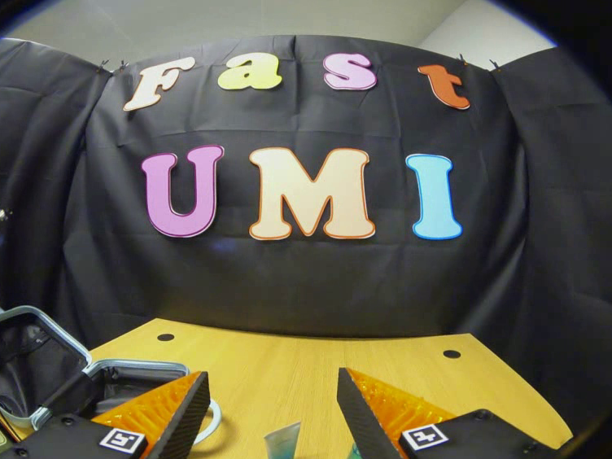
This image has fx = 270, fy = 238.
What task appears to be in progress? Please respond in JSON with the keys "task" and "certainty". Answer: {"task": "a gripper is positioned over a tabletop with its fingers open, but the specific task is unclear", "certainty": "low"}
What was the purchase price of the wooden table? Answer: The price of the table cannot be determined from the photo.
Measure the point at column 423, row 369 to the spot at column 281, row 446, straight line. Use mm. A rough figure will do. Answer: ~490 millimeters.
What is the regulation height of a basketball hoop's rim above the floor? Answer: 10 feet (about 3.05 metres).
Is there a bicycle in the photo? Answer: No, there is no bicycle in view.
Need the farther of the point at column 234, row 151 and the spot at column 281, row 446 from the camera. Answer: The point at column 234, row 151.
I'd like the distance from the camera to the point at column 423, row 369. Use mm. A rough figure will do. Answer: ~538 millimeters.
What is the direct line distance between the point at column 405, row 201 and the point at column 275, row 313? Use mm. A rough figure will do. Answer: ~564 millimeters.
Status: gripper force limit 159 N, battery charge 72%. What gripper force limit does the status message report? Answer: The status message reports a gripper force limit of 159 N.
